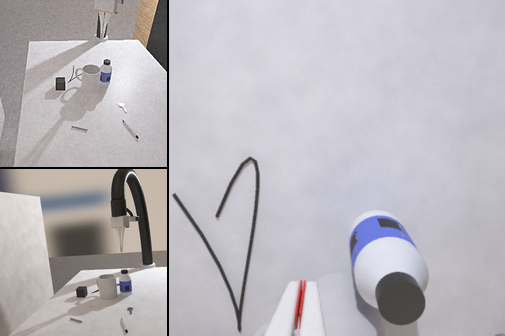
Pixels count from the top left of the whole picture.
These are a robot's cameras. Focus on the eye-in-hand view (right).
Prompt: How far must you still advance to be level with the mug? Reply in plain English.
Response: In the gripper's forward direction, the gap from the tips to the mug measures 0.102 metres.

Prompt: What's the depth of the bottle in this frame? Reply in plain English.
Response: The distance between the lens and the bottle is 0.234 metres.

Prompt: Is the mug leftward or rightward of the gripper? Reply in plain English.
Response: To grasp the mug, the jaws have to slide right.

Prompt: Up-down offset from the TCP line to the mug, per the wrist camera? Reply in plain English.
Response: Looking through the wrist camera, the vertical separation between the gripper's forward line and the mug is 0.083 metres down.

